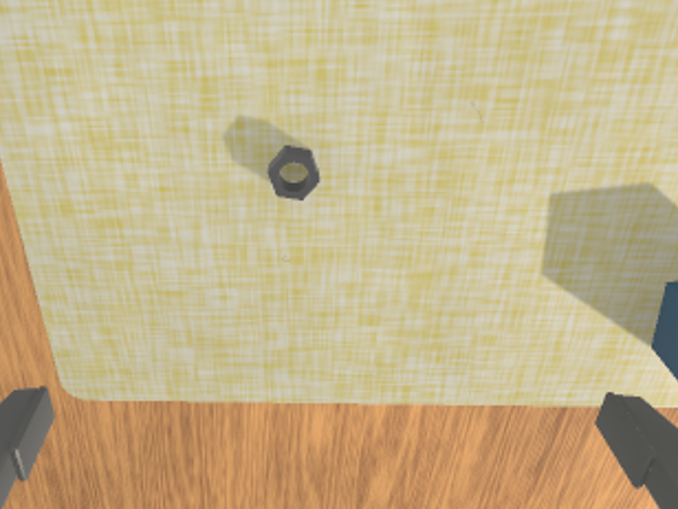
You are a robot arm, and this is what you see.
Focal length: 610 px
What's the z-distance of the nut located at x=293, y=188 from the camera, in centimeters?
22 cm
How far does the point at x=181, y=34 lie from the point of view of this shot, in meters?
0.20 m
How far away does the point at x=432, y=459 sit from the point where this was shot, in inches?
12 in
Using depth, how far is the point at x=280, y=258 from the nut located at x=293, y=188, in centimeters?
3 cm
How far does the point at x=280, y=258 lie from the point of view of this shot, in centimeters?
24 cm
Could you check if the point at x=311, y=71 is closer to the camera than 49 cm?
Yes
